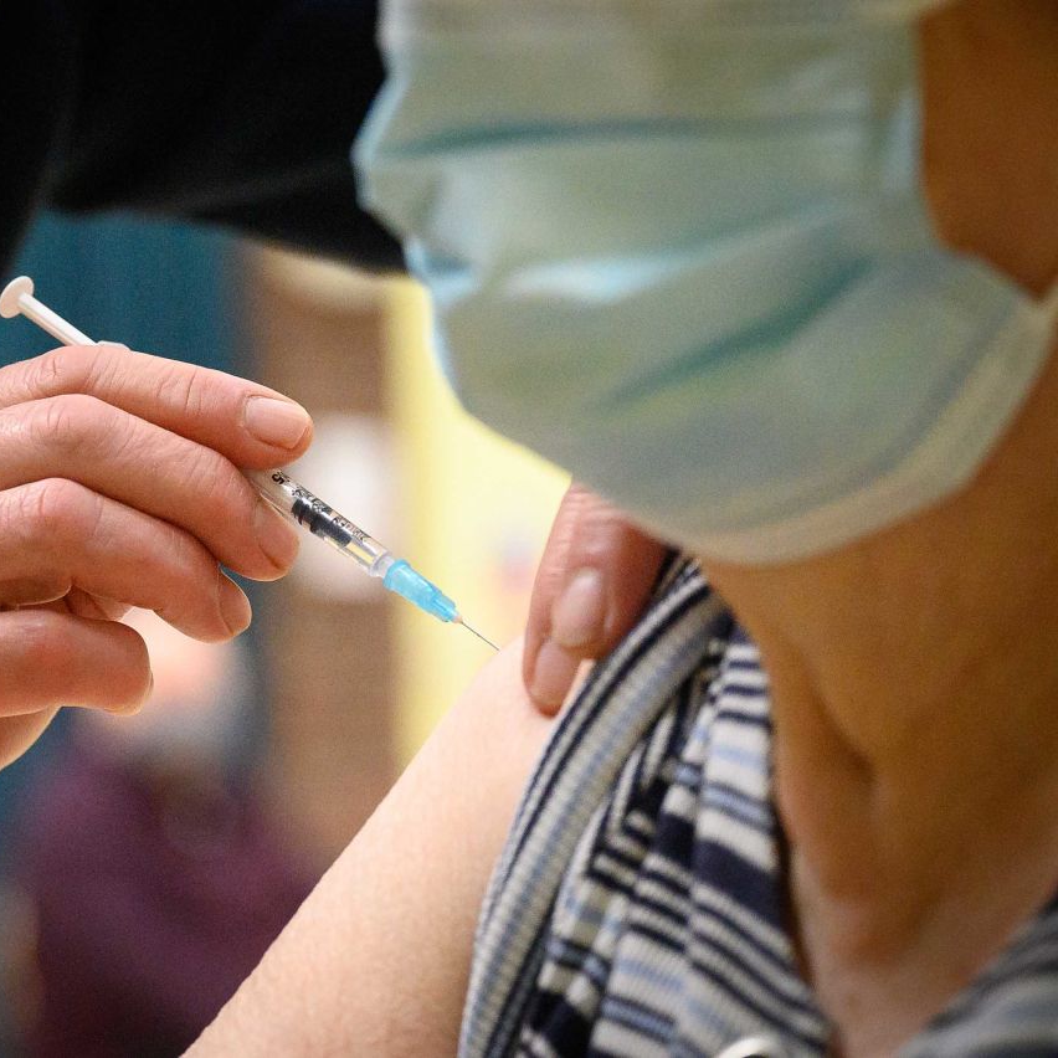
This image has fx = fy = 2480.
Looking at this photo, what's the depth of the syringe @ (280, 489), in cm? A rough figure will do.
54 centimeters or so.

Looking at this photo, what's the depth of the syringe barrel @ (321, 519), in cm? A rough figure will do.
54 centimeters or so.

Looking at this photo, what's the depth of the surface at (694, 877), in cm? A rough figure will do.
47 centimeters or so.

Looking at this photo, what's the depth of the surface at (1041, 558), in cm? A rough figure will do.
44 centimeters or so.

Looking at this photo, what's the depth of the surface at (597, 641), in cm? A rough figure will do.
52 centimeters or so.

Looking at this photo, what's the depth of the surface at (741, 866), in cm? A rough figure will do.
47 centimeters or so.

